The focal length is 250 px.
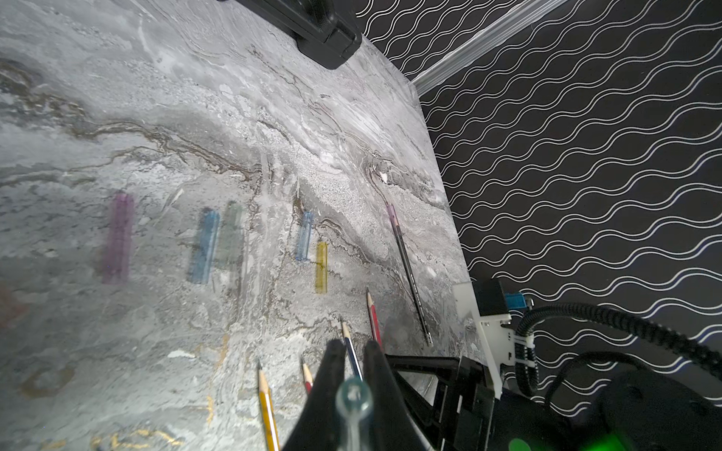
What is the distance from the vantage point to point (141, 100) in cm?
16.3

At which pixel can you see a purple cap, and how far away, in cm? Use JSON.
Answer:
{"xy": [391, 213], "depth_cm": 38.7}

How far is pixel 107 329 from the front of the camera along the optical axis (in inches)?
5.04

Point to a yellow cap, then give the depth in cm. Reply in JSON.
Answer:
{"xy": [321, 267], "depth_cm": 24.9}

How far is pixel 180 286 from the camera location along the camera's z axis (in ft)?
0.51

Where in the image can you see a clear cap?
(355,394)

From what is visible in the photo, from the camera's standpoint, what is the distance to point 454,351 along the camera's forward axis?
432 millimetres

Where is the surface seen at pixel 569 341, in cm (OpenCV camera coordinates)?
(41.3, 21.4, 52.2)

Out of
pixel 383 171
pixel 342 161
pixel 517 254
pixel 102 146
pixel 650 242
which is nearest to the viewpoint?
pixel 102 146

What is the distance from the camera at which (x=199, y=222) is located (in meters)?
0.17

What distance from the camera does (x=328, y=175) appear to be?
298 mm

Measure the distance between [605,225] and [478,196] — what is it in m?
0.23

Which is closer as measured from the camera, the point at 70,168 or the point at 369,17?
the point at 70,168

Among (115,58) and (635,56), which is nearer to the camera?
(115,58)

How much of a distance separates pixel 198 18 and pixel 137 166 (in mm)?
149

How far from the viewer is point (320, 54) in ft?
1.07

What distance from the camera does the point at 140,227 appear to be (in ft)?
0.49

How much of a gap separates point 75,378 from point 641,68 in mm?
813

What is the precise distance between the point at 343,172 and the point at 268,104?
0.11 meters

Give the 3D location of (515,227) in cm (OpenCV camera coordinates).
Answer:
(35.0, 0.2, 58.5)
